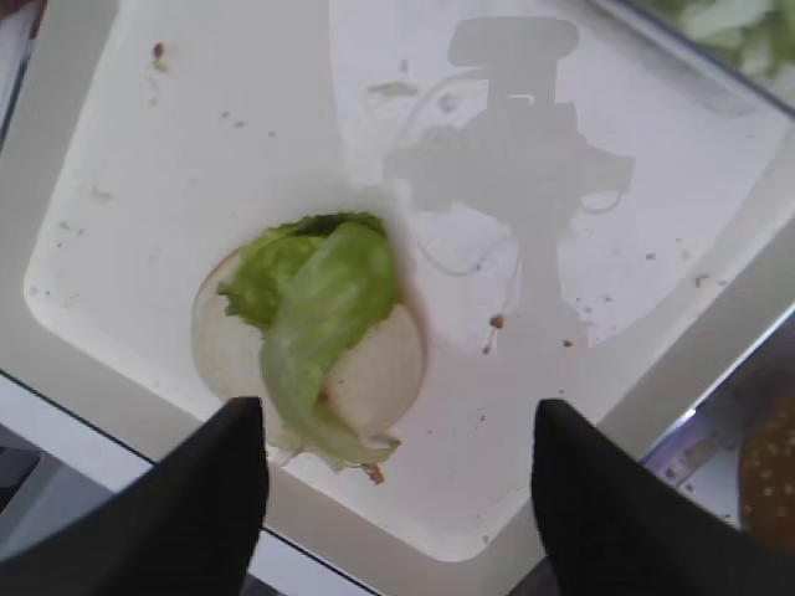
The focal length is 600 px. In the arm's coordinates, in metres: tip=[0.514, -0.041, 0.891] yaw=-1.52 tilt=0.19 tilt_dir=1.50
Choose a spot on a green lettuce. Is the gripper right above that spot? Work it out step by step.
Green lettuce: at (323, 311)
Where the gripper would land: (458, 262)
Gap right in the image ≈ -0.043 m
Gap up in the image ≈ -0.010 m
Image right, in the arm's axes = (cos(yaw), sin(yaw)) = (cos(-1.52), sin(-1.52)) = (0.051, -0.999)
Image up, in the arm's axes = (-sin(yaw), cos(yaw)) = (0.999, 0.051)
Move = gap right · image right + gap up · image up = -0.043 · (0.051, -0.999) + (-0.010) · (0.999, 0.051) = (-0.012, 0.042) m
Goal = tip + move = (0.514, -0.041) + (-0.012, 0.042) = (0.502, 0.001) m
Distance to move = √((-0.012)² + 0.042²) = 0.044 m
Lined up (within 0.02 m)? 0.044 ≥ 0.02, so no
